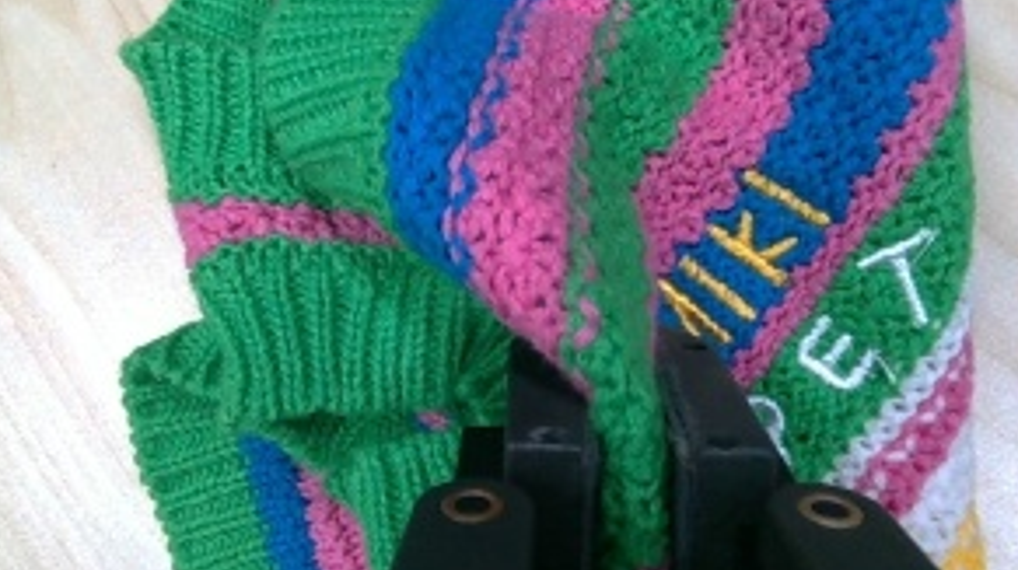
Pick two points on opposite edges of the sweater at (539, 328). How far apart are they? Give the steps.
Physical span: about 10.2 cm
Edge pixels: (173, 328), (967, 328)
Apparent span = 967 - 173 = 794 px
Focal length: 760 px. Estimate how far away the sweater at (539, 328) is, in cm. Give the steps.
Depth = focal length * physical span / apparent span = 760 * 10.2 / 794 = 9.8 cm
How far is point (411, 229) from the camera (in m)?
0.086
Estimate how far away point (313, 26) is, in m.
0.098
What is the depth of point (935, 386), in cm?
9.2
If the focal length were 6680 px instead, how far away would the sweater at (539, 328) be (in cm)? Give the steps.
Depth = focal length * physical span / apparent span = 6680 * 10.2 / 794 = 85.8 cm
